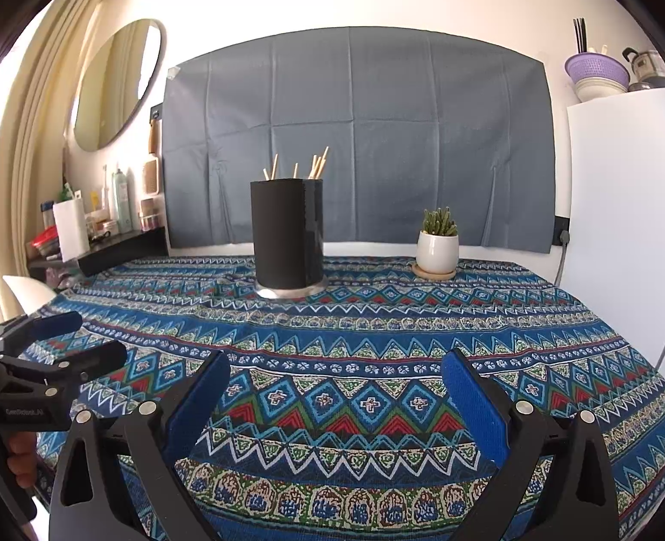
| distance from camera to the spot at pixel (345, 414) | 0.167 meters |
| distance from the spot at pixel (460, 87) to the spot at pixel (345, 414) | 0.733 meters |
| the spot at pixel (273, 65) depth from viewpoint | 0.532 meters |
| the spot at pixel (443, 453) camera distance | 0.127 meters |
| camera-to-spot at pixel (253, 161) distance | 0.619 meters |
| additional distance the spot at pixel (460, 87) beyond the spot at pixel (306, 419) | 0.335 meters |
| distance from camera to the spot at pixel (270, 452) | 0.134 meters |
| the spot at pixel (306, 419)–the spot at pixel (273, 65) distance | 0.758 meters |
